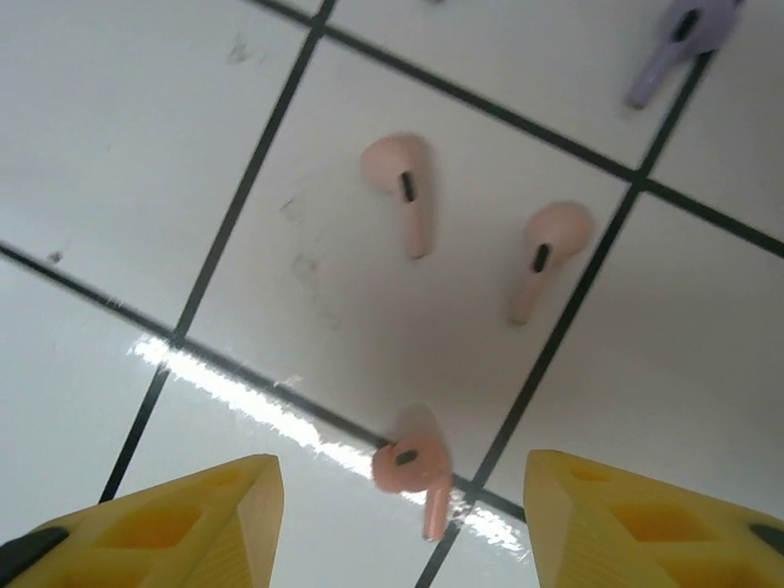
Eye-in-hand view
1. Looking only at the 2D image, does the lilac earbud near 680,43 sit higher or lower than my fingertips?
The lilac earbud near 680,43 is higher in the 2D image.
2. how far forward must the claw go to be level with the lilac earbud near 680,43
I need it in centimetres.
That'd be 6.7 centimetres.
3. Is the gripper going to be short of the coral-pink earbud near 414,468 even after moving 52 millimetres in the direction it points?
no
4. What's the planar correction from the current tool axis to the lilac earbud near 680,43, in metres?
Aligning the claw with the lilac earbud near 680,43 in the end effector's frame takes 0.069 metres to the right and 0.076 metres up.
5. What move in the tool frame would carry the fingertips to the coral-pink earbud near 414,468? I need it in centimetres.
It's 0.4 centimetres to the right, 2.6 centimetres down and 2.8 centimetres forward in the gripper's frame.
